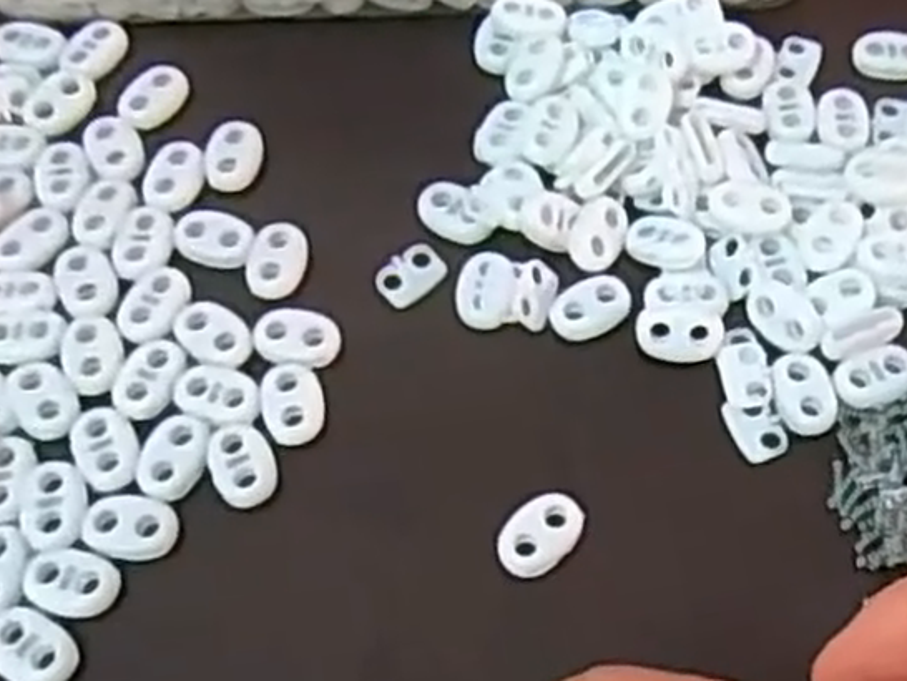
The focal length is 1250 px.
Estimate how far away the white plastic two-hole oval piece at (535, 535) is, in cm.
30.2
